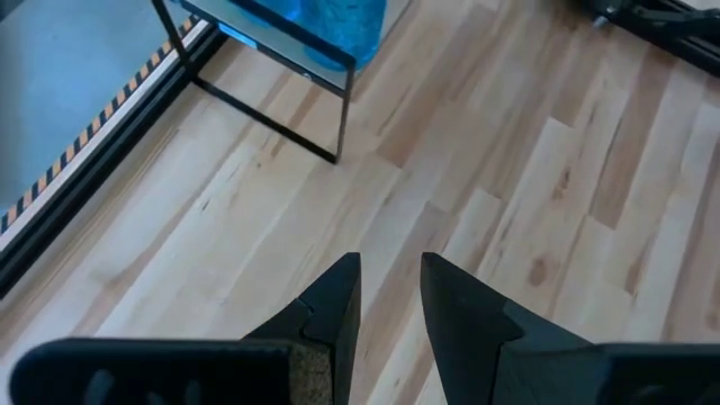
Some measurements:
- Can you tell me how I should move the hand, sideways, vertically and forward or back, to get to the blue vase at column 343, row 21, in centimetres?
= 2.3 to the left; 8.8 up; 17.5 forward
